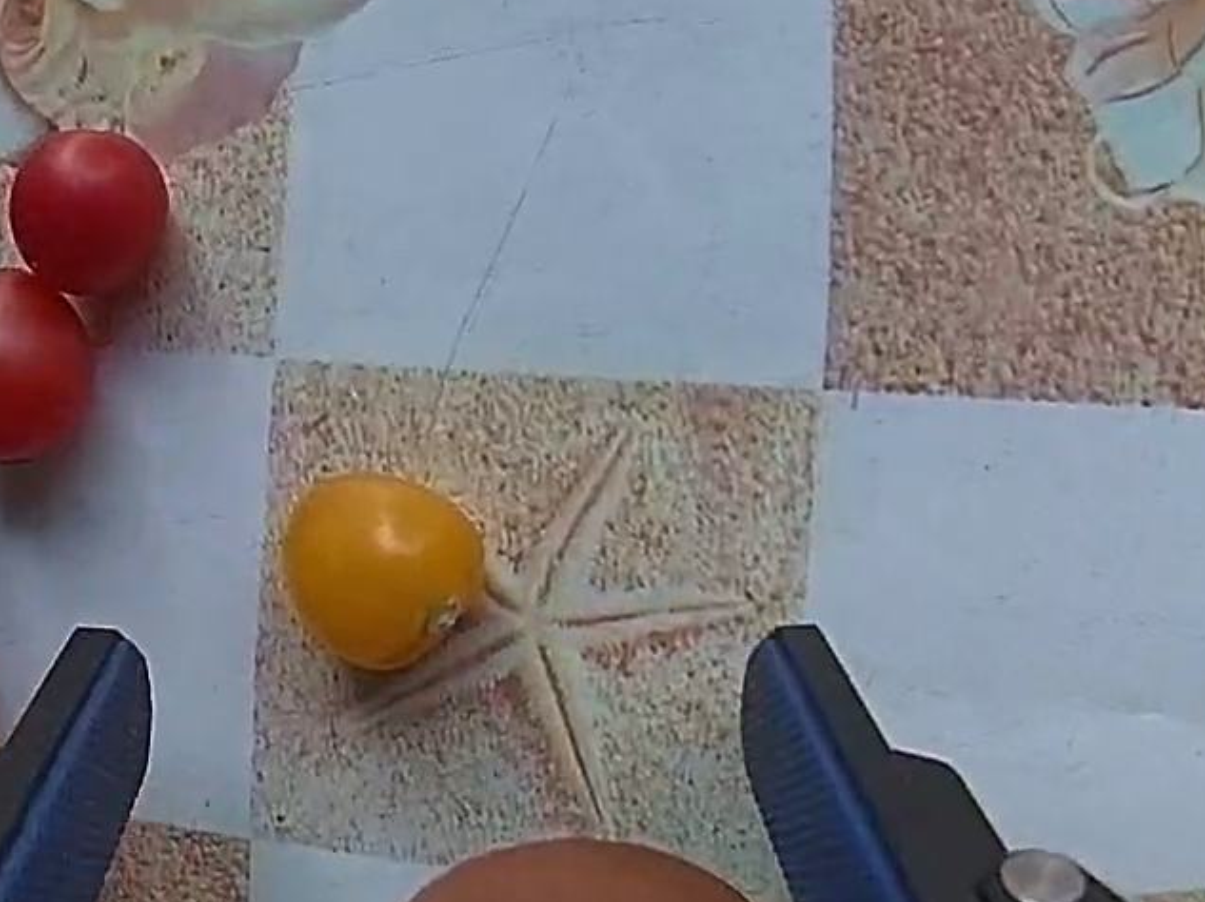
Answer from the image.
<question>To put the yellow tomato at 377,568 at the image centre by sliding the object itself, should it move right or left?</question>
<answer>Right</answer>
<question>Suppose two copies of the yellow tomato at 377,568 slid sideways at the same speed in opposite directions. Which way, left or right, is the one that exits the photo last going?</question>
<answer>Right</answer>
